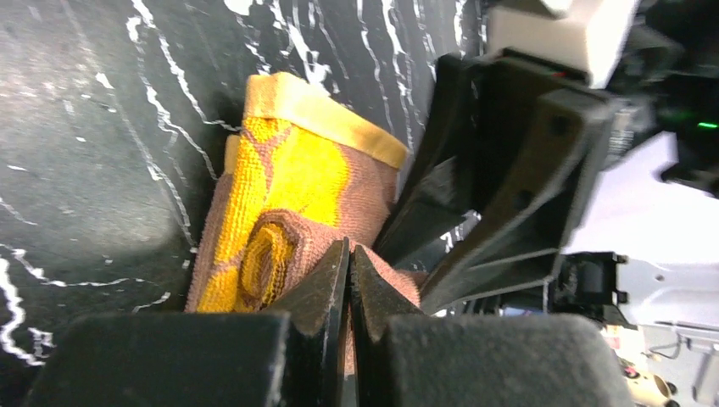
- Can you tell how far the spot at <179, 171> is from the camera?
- The distance from the camera to the spot at <179, 171> is 12.3 centimetres.
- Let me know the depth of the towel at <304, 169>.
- In this image, the depth of the towel at <304, 169> is roughly 15.2 centimetres.
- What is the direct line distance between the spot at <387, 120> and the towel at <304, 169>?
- The actual distance between the spot at <387, 120> and the towel at <304, 169> is close to 10.9 centimetres.
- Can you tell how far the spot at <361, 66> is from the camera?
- The spot at <361, 66> appears at a camera distance of 21.7 centimetres.
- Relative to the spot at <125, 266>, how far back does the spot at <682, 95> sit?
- The extra depth of the spot at <682, 95> over the spot at <125, 266> is 8.5 centimetres.
